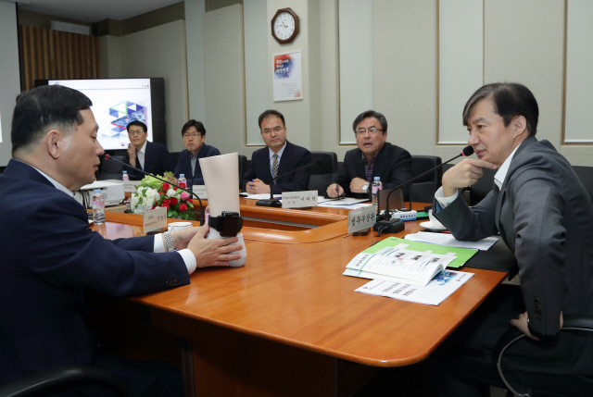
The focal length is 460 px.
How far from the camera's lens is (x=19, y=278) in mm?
1061

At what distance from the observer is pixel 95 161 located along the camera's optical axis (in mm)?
1371

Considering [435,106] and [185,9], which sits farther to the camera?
[185,9]

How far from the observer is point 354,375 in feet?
5.74

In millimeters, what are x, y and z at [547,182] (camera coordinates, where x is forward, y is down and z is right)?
(1288, -44, 704)

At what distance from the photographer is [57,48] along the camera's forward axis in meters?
6.80

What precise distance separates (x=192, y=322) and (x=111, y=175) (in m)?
3.59

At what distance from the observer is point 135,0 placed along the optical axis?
6.21m

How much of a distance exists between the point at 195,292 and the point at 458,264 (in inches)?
32.8

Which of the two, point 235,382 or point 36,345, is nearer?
point 36,345

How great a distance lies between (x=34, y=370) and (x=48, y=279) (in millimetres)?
206

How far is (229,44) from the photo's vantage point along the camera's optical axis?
5840 millimetres

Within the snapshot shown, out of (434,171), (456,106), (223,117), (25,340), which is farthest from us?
(223,117)

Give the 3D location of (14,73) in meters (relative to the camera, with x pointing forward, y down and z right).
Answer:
(6.07, -1.66, -3.74)

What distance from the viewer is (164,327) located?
1434 mm

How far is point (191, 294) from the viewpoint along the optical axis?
126cm

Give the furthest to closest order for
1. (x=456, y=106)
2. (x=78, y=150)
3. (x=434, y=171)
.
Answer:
1. (x=456, y=106)
2. (x=434, y=171)
3. (x=78, y=150)

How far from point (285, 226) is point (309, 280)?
4.51 ft

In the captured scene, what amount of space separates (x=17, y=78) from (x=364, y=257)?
633cm

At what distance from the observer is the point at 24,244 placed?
1.04 metres

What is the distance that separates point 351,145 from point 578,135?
6.96 ft

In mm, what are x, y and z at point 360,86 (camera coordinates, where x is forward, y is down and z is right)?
(4844, -1184, 680)

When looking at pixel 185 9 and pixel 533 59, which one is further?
pixel 185 9
